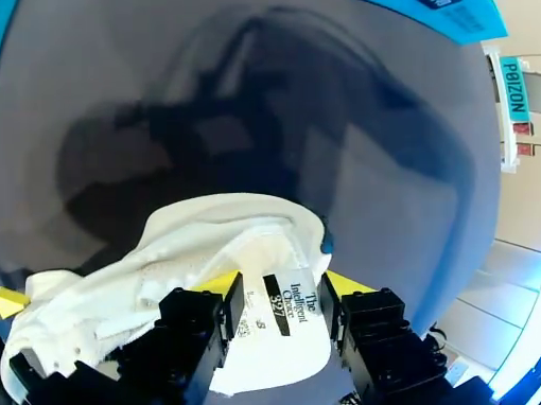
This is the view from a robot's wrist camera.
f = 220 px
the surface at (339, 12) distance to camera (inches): 6.3
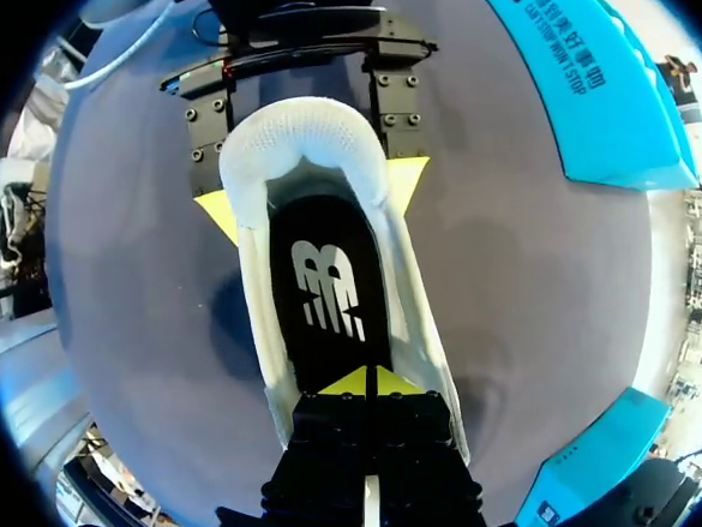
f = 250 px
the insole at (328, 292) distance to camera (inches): 5.1
